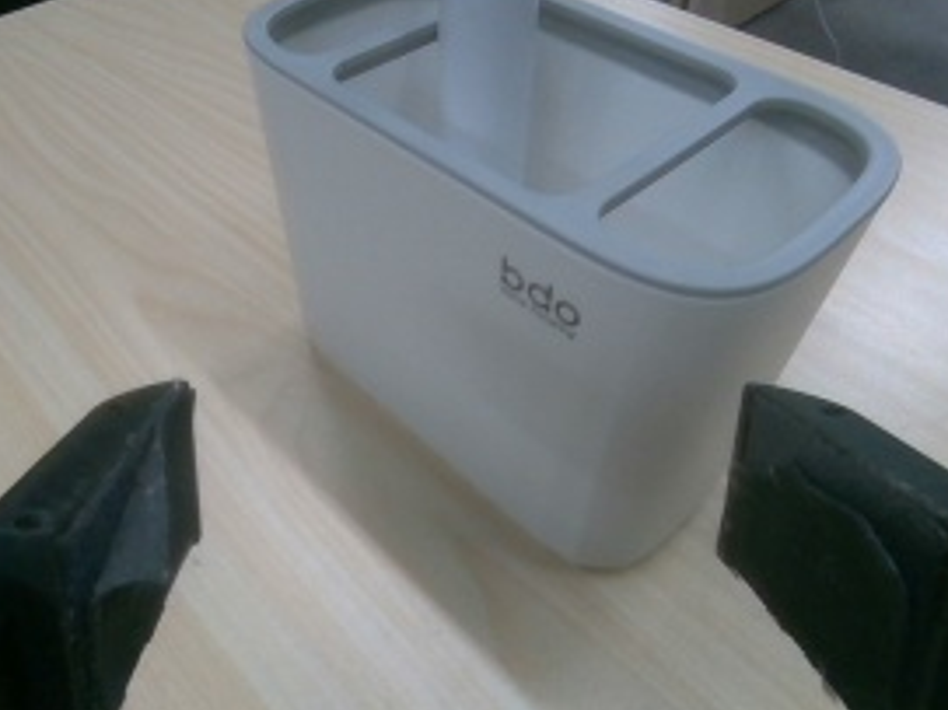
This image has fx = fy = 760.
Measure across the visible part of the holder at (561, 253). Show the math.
Real size ≈ 12.6 cm
Edge pixels: (386, 408), (624, 17)
Size in the image = √((624 − 386)² + (408 − 17)²) = 458 px
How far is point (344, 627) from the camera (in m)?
0.21
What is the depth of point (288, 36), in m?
0.20
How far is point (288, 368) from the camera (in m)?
0.27
